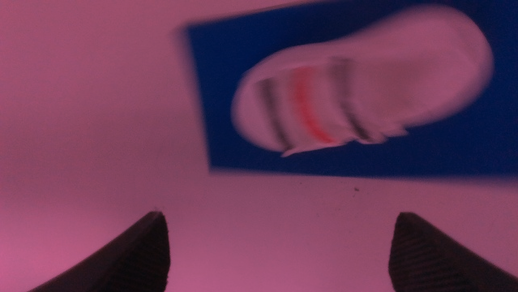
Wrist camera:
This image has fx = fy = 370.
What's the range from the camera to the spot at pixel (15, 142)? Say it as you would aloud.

Eleven inches

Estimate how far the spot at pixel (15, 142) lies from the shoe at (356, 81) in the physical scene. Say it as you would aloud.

Ten inches

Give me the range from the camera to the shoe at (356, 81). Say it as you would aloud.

Seven inches

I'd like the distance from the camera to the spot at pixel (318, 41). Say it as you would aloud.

Eight inches

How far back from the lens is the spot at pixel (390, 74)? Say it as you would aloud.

Seven inches

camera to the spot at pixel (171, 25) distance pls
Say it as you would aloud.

Nine inches

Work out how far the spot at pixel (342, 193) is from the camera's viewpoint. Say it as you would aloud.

Nine inches

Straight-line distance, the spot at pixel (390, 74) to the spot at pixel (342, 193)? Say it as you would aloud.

Three inches

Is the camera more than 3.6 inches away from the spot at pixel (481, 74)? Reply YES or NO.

YES

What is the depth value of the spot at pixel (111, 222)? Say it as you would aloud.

Eleven inches

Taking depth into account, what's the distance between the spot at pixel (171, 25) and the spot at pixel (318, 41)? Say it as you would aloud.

Four inches

